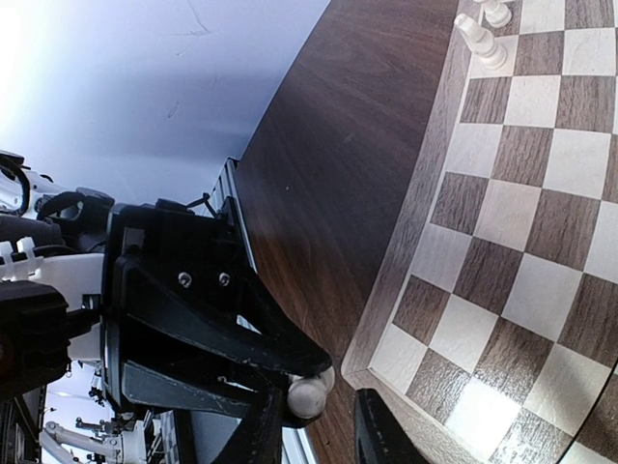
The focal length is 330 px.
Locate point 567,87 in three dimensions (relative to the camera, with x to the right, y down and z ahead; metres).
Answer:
(0.123, -0.069, 0.115)

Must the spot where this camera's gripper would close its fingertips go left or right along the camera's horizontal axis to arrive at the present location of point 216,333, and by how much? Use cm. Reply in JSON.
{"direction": "left", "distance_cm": 3.3}

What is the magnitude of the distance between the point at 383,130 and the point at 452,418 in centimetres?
22.0

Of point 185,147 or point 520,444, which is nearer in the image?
point 520,444

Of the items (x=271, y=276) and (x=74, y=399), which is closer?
(x=271, y=276)

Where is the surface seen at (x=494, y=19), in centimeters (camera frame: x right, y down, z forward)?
(10.9, -12.6, 14.9)

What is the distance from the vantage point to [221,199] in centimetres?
57.4

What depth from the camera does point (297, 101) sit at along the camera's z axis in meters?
0.425

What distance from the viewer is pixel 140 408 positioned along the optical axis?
11.6cm

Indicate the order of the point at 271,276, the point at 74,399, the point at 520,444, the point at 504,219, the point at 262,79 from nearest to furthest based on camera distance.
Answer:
the point at 520,444
the point at 504,219
the point at 271,276
the point at 262,79
the point at 74,399

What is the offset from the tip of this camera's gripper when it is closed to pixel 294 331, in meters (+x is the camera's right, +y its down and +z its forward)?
(-0.009, -0.018, 0.023)

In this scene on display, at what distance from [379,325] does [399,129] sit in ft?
0.503

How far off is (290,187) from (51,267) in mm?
294

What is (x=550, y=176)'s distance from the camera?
0.394ft

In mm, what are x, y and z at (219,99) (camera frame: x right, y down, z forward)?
(-165, -228, 528)

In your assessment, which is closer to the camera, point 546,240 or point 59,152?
point 546,240

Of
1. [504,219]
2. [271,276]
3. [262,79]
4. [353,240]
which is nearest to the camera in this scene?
[504,219]

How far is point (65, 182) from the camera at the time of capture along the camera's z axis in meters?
0.569

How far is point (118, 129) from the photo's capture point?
52.3 cm

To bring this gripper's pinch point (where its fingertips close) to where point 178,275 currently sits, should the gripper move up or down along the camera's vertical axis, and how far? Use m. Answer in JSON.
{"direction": "up", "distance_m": 0.037}

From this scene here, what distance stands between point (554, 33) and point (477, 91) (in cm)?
6.0

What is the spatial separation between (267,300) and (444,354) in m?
0.091

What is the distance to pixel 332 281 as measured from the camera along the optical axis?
0.898ft

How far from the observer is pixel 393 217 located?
23.3 cm

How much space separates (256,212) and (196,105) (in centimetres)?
24.9

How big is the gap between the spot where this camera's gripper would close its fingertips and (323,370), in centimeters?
1.1

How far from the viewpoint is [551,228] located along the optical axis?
0.381 ft
